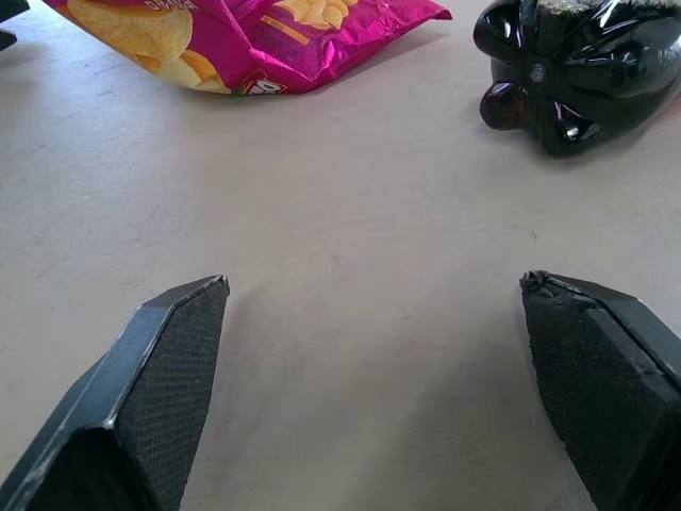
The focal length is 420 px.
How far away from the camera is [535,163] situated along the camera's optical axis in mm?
143

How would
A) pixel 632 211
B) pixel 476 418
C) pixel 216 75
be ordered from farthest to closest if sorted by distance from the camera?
pixel 216 75
pixel 632 211
pixel 476 418

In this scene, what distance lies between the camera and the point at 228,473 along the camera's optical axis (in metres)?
0.086

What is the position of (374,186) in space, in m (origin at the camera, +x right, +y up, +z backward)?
(0.013, 0.023, -0.143)

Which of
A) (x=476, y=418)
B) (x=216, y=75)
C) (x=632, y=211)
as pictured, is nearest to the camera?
(x=476, y=418)

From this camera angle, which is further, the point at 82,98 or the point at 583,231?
the point at 82,98

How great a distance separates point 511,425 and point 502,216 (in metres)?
0.063

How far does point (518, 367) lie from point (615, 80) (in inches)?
3.57

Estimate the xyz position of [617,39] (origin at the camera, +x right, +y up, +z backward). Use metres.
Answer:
(0.081, 0.062, -0.119)

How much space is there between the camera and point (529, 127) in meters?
0.142

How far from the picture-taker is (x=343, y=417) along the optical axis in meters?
0.092

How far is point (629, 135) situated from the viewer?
0.146 m

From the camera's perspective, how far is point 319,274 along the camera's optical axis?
0.394 ft

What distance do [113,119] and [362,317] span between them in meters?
0.165

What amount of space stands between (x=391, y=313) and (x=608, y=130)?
9.5 cm

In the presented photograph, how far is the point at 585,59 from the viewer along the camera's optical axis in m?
0.123

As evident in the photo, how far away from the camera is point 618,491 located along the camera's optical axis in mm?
64

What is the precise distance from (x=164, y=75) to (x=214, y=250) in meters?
0.112

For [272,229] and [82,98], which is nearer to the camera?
[272,229]

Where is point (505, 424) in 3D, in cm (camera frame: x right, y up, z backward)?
(3.6, -3.6, -8.9)

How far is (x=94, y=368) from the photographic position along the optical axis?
0.202 feet

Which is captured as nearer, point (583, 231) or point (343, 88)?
point (583, 231)

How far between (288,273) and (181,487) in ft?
0.206
